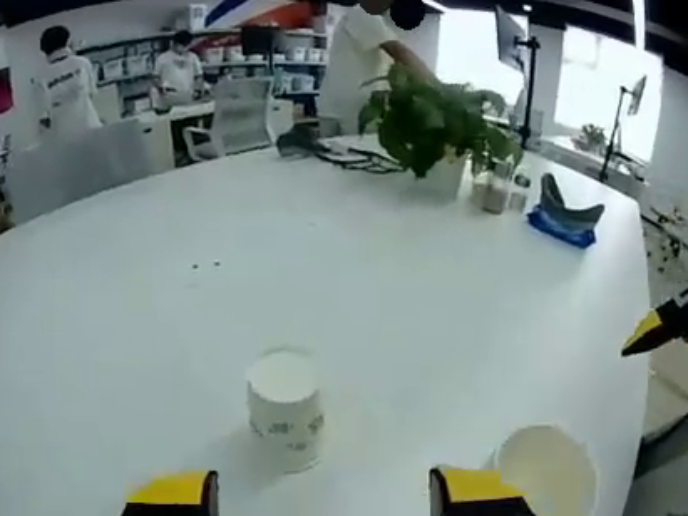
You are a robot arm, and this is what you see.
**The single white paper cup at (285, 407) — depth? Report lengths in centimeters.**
21.5

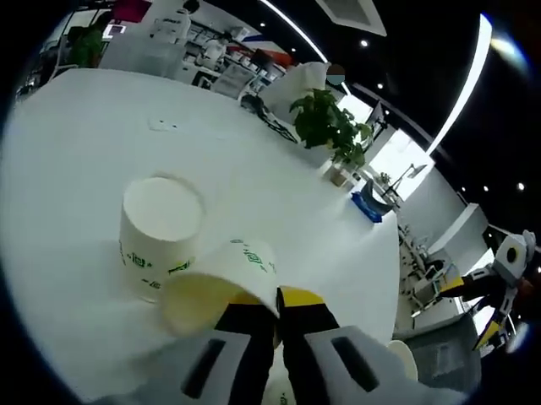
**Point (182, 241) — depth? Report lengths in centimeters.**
8.6

